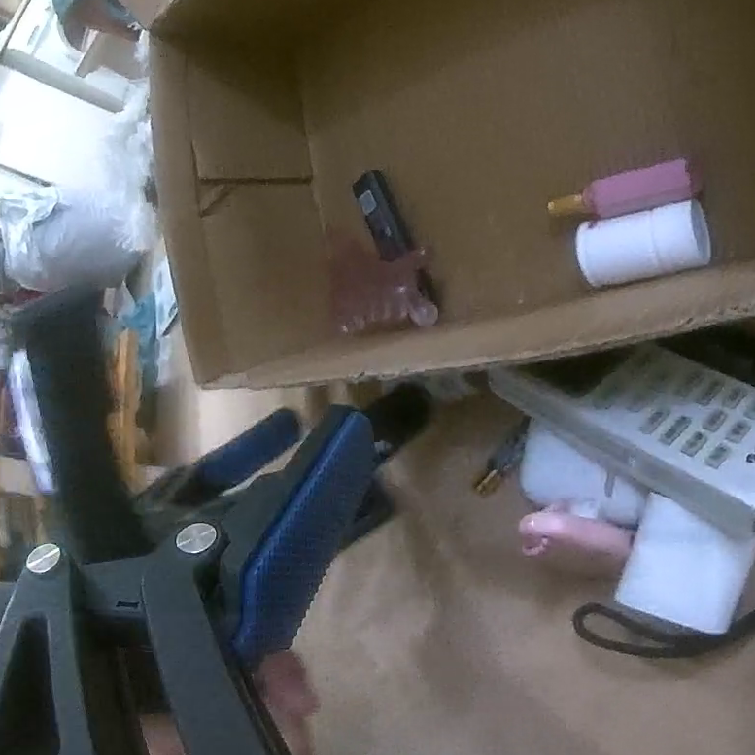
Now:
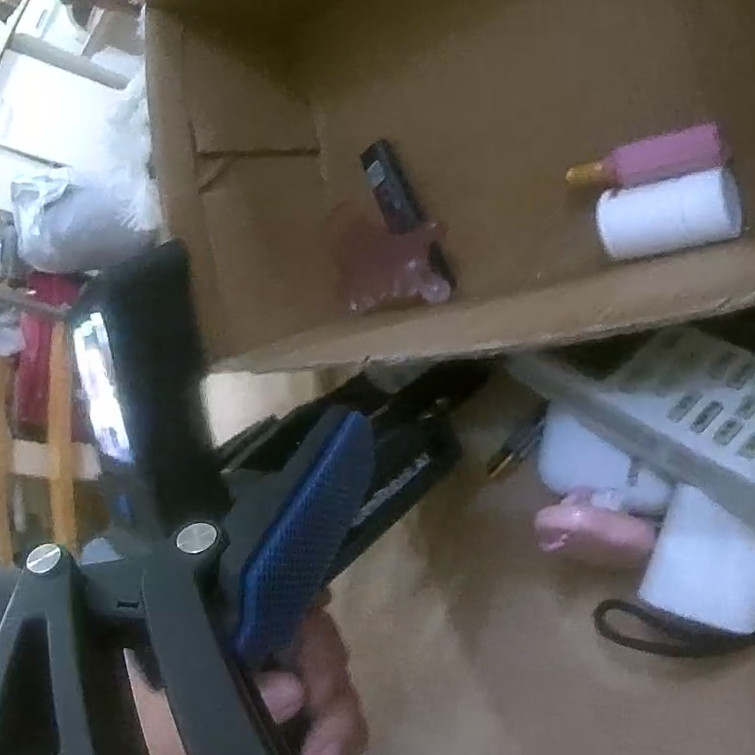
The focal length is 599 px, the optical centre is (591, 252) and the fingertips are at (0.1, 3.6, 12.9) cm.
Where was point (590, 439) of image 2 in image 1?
[569, 453]
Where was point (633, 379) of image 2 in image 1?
[608, 396]
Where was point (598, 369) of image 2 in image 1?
[575, 388]
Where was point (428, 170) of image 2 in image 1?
[417, 199]
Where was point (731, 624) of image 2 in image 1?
[703, 625]
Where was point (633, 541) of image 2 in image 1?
[610, 547]
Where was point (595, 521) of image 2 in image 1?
[574, 529]
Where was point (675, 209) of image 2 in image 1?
[648, 239]
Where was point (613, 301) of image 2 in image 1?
[589, 323]
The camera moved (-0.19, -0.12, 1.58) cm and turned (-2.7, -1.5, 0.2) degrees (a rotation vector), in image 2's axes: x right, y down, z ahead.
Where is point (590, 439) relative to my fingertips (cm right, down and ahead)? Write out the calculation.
In image 1: (569, 453)
Lens distortion: too large to triangulate
Depth ≈ 20.6 cm
Right of the camera ≈ -0.1 cm
Down from the camera ≈ 6.6 cm
From the fingertips = (right, down, depth) - fingertips = (-0.1, 6.6, 20.6) - (0.1, 3.6, 12.9) = (-0.2, 3.0, 7.7) cm
If I closed now, would that point be between the fingertips? no
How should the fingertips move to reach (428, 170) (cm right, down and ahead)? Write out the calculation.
In image 1: (417, 199)
Lens distortion: small
Corrected for the turn = (417, 199) rotated by (2.7, 1.5, -0.2) degrees = (433, 171)
Disparity in x = 433 - 428 = 5 px, too small to triangulate
Depth ≈ 27.6 cm
Right of the camera ≈ -7.8 cm
Down from the camera ≈ -3.9 cm
From the fingertips = (right, down, depth) - fingertips = (-7.8, -3.9, 27.6) - (0.1, 3.6, 12.9) = (-7.9, -7.5, 14.7) cm
If I closed now, would that point be between the fingertips? no
